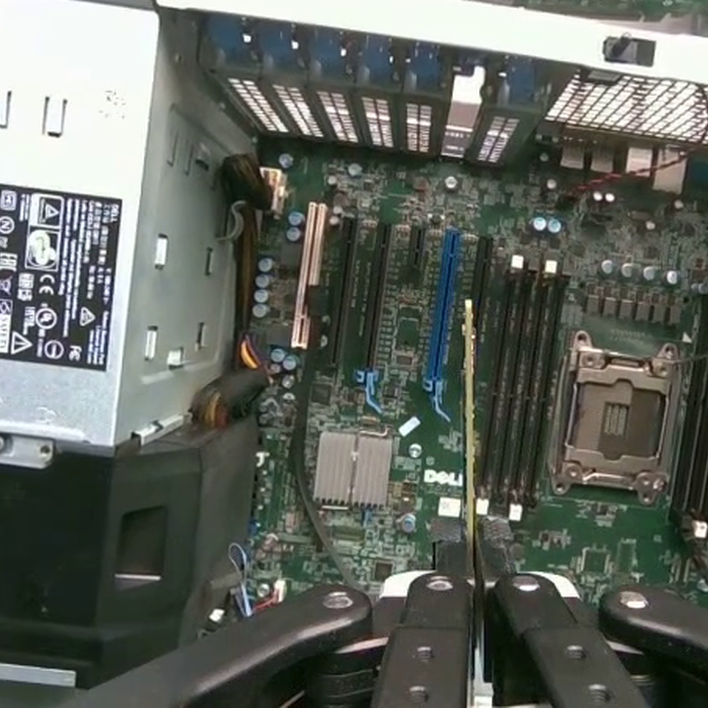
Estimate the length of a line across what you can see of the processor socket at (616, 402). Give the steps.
Physical size ≈ 8.2 cm
Endpoints: (606, 485), (622, 355)
Size in the image = √((622 − 606)² + (485 − 355)²) = 131 px
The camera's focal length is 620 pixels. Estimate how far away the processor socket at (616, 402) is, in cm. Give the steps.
Distance from the camera = focal length × physical size ÷ size in the image = 620 × 8.2 ÷ 131 = 38.8 cm
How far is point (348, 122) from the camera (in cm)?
32.4
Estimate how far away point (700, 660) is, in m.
0.09
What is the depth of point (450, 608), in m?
0.10
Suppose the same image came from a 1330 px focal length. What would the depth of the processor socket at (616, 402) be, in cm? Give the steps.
Distance from the camera = focal length × physical size ÷ size in the image = 1330 × 8.2 ÷ 131 = 83.3 cm
